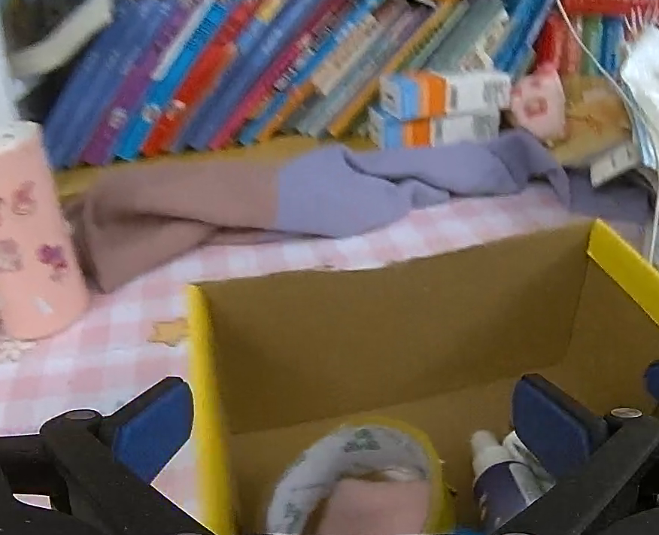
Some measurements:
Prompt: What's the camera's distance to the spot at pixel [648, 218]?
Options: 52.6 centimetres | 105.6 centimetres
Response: 52.6 centimetres

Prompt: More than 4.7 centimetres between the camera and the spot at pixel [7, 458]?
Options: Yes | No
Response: Yes

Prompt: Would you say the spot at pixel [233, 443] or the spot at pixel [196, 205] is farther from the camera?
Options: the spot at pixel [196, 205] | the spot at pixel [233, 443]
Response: the spot at pixel [196, 205]

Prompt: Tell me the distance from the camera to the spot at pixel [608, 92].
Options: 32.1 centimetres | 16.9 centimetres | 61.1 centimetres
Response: 61.1 centimetres

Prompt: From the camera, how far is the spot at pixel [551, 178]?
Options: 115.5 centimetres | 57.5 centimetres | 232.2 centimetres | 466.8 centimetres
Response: 57.5 centimetres

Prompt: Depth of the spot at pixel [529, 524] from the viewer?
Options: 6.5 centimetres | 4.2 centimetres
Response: 6.5 centimetres

